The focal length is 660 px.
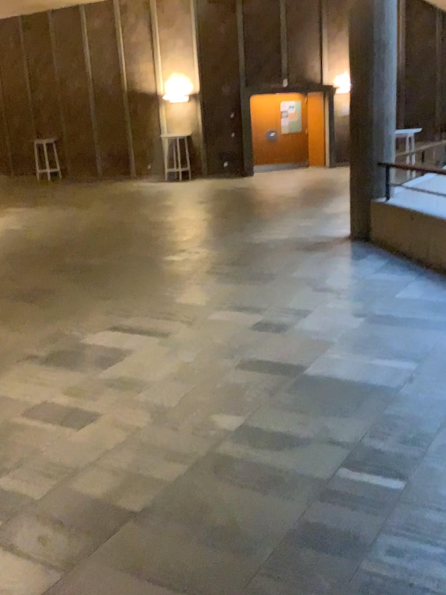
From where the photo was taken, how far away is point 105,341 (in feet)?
15.8

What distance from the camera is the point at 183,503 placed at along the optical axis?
278 centimetres

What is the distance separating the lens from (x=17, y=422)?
3626mm

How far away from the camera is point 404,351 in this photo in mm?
4320

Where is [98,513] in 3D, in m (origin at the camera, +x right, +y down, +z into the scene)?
(-0.51, 0.89, 2.76)

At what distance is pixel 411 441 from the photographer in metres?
3.16

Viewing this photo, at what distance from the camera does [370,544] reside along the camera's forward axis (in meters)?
2.45

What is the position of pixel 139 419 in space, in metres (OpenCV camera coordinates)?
(-0.45, 0.65, 3.57)

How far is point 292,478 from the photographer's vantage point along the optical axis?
2908mm

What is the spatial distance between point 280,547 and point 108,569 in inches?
24.6

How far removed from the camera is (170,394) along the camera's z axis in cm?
387

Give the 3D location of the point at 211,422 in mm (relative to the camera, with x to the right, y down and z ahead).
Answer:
(-61, 654, 3485)

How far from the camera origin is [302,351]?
4.43 meters
